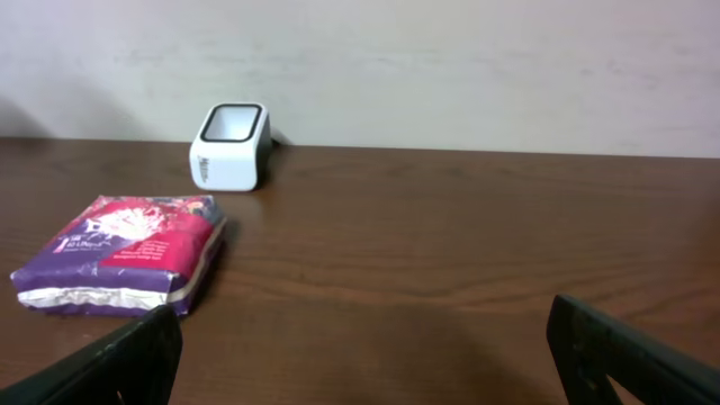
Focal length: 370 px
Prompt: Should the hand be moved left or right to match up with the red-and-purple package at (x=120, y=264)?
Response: Left

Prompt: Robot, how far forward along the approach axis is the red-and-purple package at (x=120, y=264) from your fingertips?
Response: 0.165 metres

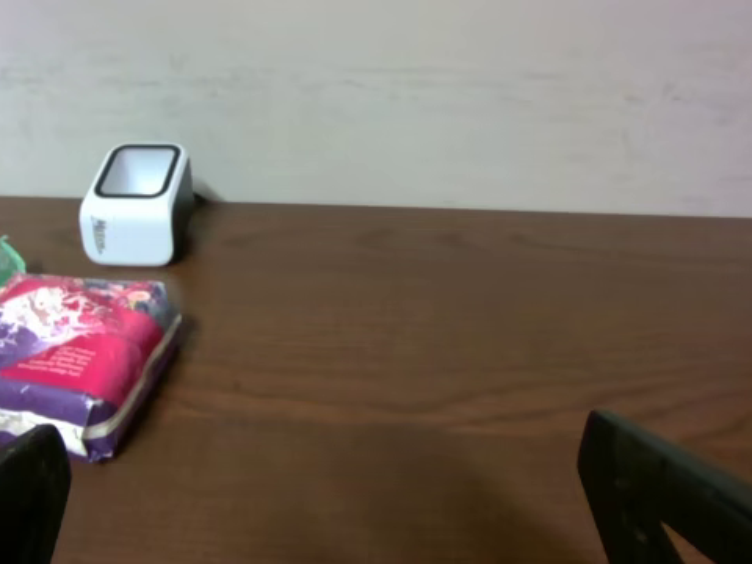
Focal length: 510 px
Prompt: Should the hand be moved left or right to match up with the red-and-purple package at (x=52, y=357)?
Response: Left

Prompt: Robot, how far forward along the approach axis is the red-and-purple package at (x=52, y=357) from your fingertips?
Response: 0.171 metres

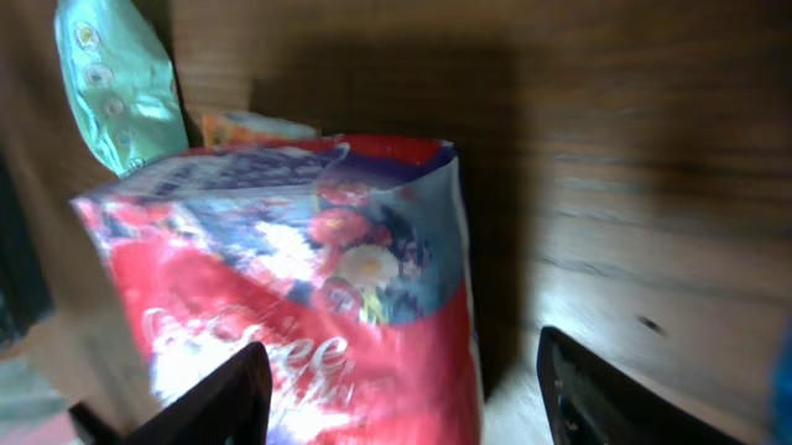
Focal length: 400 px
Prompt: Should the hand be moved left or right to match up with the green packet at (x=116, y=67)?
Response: Left

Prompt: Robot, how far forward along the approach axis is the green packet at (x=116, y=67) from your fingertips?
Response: 0.144 metres

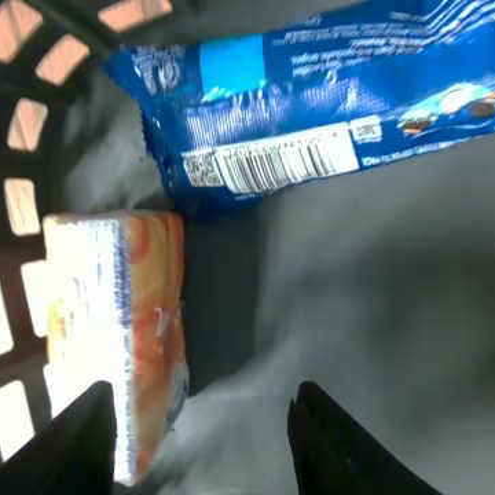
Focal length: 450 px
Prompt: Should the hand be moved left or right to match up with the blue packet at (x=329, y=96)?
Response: Right

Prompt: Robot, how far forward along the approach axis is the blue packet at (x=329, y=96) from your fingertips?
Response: 0.041 metres

